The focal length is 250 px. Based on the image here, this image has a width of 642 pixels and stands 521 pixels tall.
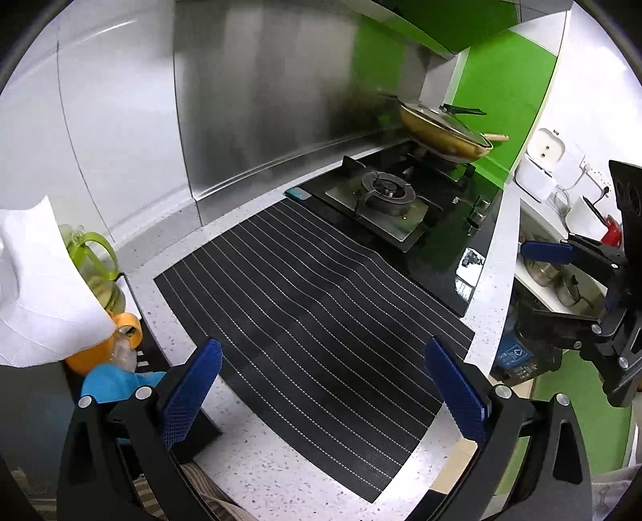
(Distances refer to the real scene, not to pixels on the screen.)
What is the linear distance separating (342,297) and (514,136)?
0.983 meters

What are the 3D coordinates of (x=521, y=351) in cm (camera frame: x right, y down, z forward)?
(96.0, 38.6, 86.4)

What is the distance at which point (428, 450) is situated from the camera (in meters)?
0.229

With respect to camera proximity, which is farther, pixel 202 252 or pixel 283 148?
pixel 283 148

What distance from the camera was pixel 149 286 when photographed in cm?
31.7

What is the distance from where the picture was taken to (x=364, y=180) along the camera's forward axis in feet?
1.582

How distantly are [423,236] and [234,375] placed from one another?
412mm

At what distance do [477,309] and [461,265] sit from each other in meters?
0.093

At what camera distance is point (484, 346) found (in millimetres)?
331

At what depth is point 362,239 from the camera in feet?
1.413

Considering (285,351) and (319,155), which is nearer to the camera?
(285,351)

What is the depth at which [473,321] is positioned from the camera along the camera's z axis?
1.176 feet

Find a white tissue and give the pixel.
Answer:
(36, 289)

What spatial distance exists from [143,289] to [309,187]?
1.243ft

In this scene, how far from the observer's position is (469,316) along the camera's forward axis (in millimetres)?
365

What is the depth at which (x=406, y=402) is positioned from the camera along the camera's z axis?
0.885 ft

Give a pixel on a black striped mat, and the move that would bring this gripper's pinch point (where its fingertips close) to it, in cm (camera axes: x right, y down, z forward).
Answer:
[313, 297], offset (-1.3, 0.1, 21.8)

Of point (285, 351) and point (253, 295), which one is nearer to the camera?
point (285, 351)

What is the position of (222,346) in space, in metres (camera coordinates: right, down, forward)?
(-0.128, 0.095, 0.285)
